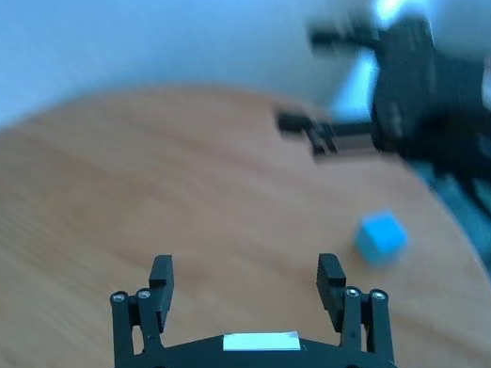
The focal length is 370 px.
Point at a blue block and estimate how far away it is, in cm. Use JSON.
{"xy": [380, 240], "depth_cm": 31.2}
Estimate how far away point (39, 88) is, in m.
0.495
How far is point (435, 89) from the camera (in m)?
0.197
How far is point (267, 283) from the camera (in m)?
0.319
